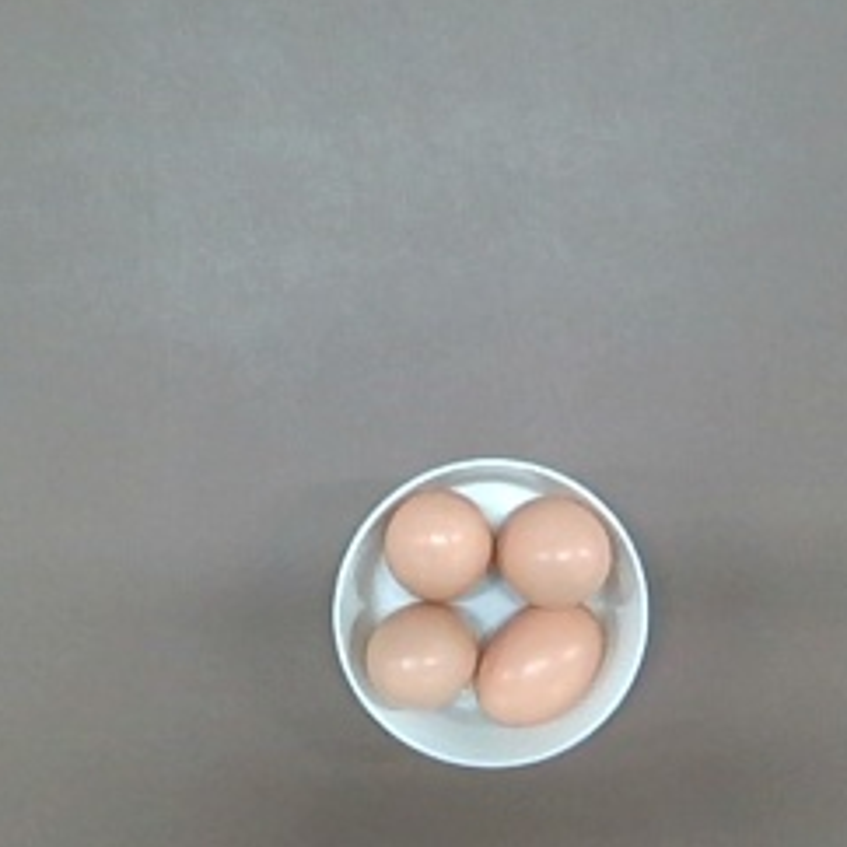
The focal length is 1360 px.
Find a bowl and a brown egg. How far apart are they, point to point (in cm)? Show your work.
Bowl: pixel (460, 733), depth ~ 53.4 cm
Brown egg: pixel (537, 673), depth ~ 50.8 cm
Offset in the image plane ~ 3.8 cm
Depth offset = 53.4 - 50.8 = 2.6 cm
Straight-line distance = sqrt(offset in the image plane**2 + depth offset**2) = sqrt(3.8**2 + 2.6**2) = 4.6 cm
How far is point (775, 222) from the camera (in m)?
0.532
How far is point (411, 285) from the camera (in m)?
0.538
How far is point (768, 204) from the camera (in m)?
0.531
